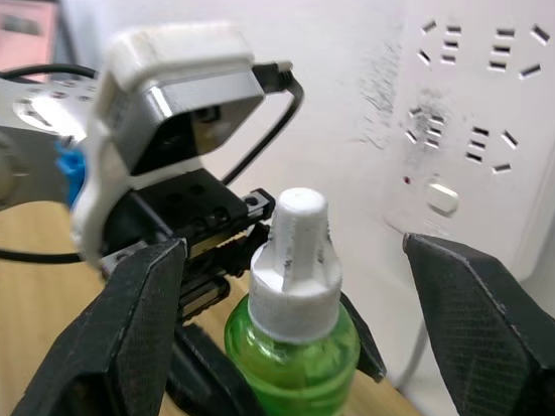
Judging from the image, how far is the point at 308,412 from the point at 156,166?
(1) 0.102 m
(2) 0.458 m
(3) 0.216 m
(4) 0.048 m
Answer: 1
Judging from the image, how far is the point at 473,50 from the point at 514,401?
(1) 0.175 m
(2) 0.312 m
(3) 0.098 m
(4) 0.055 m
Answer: 1
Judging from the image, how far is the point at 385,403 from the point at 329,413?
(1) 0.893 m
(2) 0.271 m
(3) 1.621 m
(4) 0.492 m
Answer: 2
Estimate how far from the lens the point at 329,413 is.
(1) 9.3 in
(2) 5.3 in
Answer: 2
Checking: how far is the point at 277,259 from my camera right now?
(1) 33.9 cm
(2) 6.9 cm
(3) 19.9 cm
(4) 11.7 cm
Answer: 4
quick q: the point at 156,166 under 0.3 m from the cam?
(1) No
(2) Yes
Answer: 2
